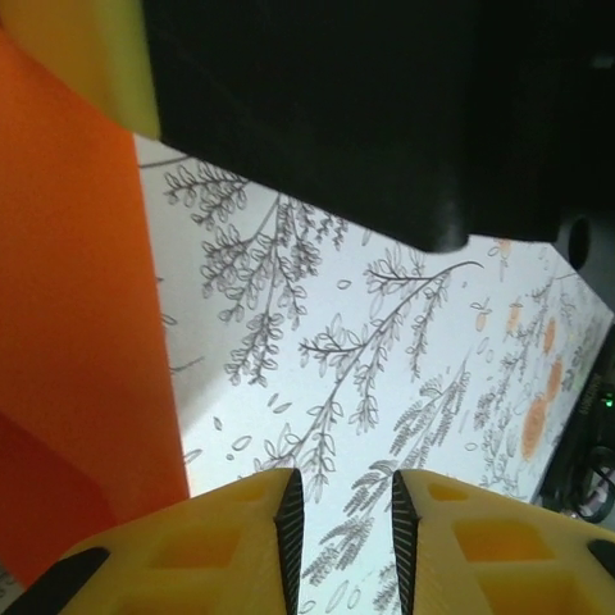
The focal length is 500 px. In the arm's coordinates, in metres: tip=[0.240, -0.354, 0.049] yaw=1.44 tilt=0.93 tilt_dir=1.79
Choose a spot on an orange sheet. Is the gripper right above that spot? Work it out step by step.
Orange sheet: at (54, 442)
Spot straight below the gripper: (231, 443)
Error right in the image ≈ -0.038 m
Error up in the image ≈ 0.013 m
Image right, in the arm's axes = (cos(yaw), sin(yaw)) = (cos(1.44), sin(1.44)) = (0.130, 0.991)
Image up, in the arm's axes = (-sin(yaw), cos(yaw)) = (-0.991, 0.130)
Move = error right * image right + error up * image up = -0.038 * (0.130, 0.991) + 0.013 * (-0.991, 0.130) = (-0.018, -0.036) m
Target = tip + move = (0.240, -0.354) + (-0.018, -0.036) = (0.222, -0.390) m
Distance to move = sqrt((-0.018)^2 + (-0.036)^2) = 0.040 m
Lined up (within 0.02 m)? 0.040 >= 0.02, so no
